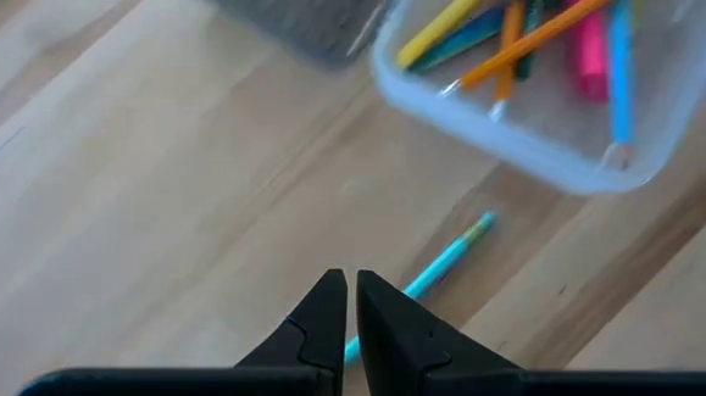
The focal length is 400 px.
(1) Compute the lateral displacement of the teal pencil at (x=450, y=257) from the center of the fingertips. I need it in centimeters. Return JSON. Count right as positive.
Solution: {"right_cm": 5.4}
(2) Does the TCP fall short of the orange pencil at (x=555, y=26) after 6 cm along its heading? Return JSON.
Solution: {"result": true}
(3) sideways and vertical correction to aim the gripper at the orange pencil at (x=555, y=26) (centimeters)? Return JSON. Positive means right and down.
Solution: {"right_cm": 10.2, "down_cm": -8.0}
